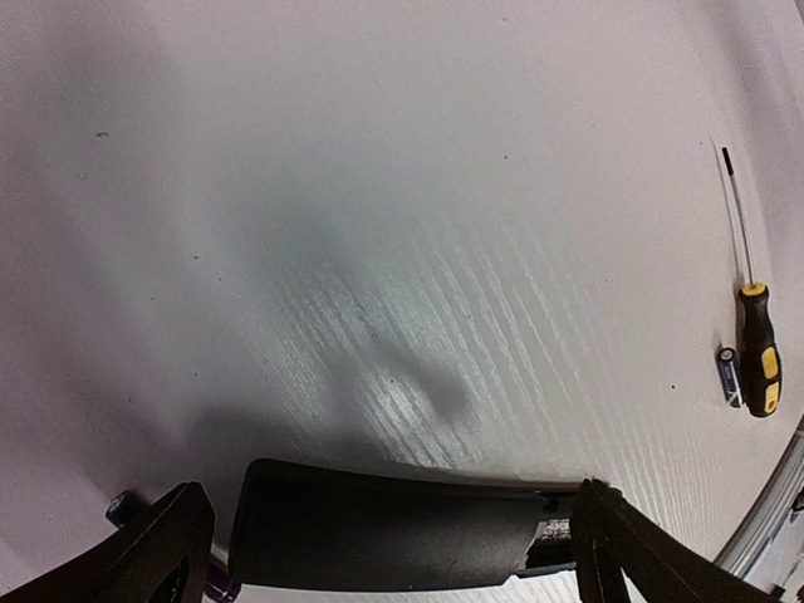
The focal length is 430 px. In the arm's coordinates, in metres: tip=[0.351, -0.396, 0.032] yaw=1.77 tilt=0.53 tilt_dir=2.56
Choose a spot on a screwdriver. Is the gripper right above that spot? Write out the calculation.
Screwdriver: pixel (760, 363)
Spot straight below the gripper: (371, 491)
Offset right in the picture ~ 0.217 m
Offset up in the picture ~ 0.009 m
Picture right, in the arm's axes = (cos(yaw), sin(yaw)) = (cos(1.77), sin(1.77)) = (-0.198, 0.980)
Picture up, in the arm's axes = (-sin(yaw), cos(yaw)) = (-0.980, -0.198)
Move = offset right * picture right + offset up * picture up = 0.217 * (-0.198, 0.980) + 0.009 * (-0.980, -0.198) = (-0.052, 0.211) m
Goal = tip + move = (0.351, -0.396) + (-0.052, 0.211) = (0.299, -0.185) m
Length of the move = sqrt((-0.052)**2 + 0.211**2) = 0.217 m
Lined up (within 0.02 m)? 0.217 >= 0.02, so no
